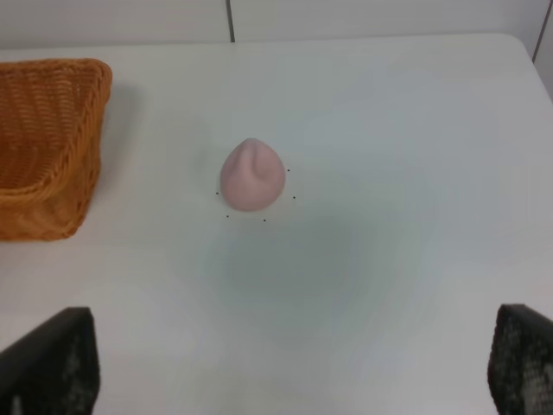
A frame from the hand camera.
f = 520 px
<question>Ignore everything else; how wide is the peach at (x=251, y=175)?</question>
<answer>roughly 2.6 inches</answer>
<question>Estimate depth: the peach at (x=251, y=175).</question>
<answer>roughly 19.2 inches</answer>
